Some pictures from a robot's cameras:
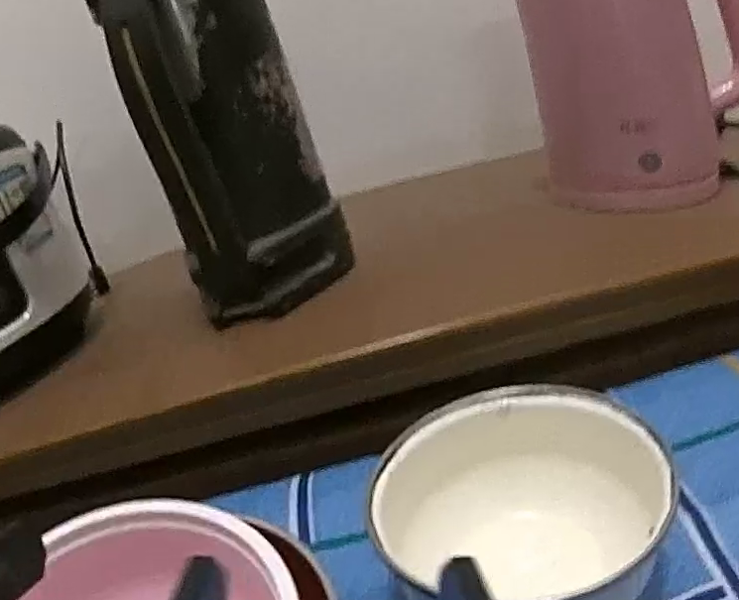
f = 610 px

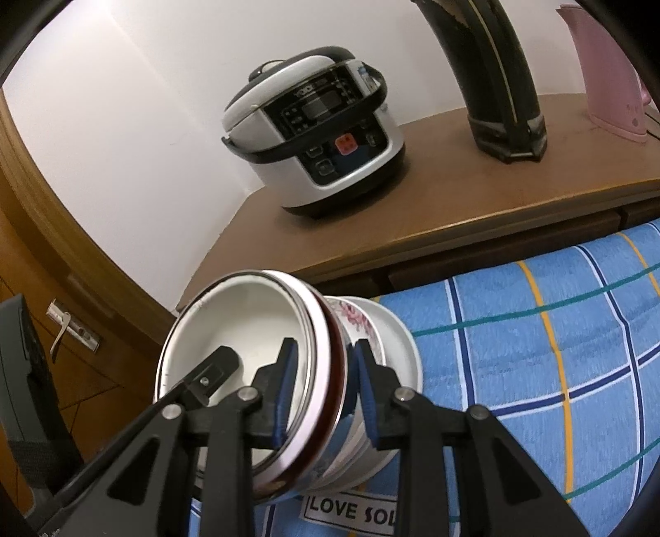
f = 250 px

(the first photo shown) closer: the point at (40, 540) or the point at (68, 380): point at (40, 540)
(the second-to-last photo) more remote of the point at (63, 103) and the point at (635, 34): point at (63, 103)
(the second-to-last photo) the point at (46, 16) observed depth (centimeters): 57.7
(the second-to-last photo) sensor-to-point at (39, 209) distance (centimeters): 40.4
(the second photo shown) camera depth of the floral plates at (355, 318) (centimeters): 20.3
